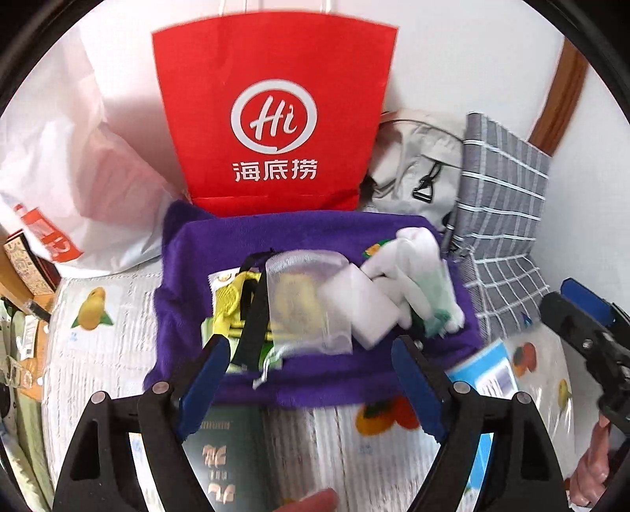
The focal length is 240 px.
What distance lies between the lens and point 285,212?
0.295m

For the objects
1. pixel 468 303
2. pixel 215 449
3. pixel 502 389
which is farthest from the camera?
pixel 468 303

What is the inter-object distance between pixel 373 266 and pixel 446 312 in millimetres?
97

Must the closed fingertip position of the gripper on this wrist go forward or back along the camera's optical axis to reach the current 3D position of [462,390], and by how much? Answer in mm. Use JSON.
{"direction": "back", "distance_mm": 65}

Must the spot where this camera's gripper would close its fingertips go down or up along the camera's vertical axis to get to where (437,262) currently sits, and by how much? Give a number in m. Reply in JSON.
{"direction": "up", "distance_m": 0.047}

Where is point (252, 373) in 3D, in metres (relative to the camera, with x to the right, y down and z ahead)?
(-0.054, 0.093, 0.207)

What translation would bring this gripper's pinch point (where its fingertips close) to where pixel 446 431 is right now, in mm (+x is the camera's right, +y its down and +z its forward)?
(43, 15, -75)

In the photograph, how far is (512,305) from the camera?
0.268 m

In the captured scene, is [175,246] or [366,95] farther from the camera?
[175,246]

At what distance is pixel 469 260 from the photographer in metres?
0.276

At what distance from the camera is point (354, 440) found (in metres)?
0.197

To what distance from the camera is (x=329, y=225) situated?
0.305m

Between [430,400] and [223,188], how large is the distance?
290 mm

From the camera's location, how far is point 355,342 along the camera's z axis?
0.248 m

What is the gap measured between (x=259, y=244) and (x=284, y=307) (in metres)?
0.098

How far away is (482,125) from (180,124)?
34.0 cm

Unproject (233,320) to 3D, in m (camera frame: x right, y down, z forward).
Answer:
(-0.071, 0.043, 0.212)

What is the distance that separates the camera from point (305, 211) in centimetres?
29.9

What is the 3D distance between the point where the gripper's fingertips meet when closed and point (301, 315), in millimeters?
98

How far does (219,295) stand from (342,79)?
240mm

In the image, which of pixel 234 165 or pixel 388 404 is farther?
pixel 234 165

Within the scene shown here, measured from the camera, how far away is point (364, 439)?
198 millimetres

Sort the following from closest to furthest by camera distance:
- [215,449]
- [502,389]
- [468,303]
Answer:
[215,449], [502,389], [468,303]

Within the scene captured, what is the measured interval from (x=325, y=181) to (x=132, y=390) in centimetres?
33.5

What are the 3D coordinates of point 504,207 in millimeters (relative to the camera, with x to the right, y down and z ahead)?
(286, -98, 262)

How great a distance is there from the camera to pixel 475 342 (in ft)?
0.700

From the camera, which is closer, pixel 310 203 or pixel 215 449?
pixel 215 449
